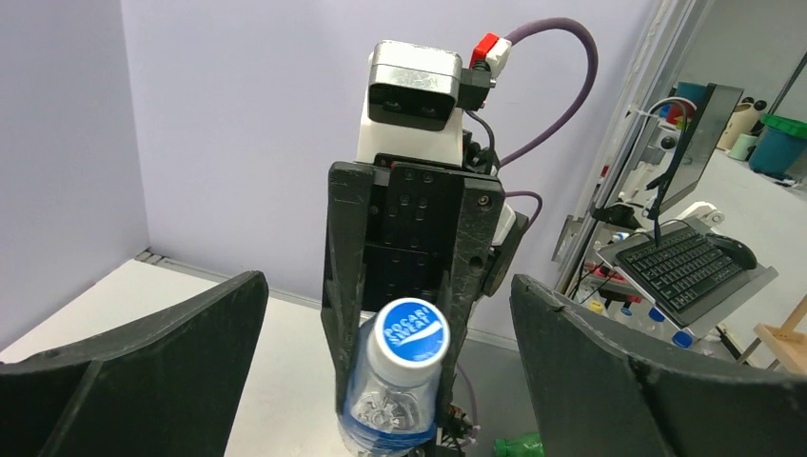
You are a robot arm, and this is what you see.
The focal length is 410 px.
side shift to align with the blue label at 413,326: 10 millimeters to the right.
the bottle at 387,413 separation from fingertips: 66 millimeters.
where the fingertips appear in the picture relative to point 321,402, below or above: Above.
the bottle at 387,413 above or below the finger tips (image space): Below.
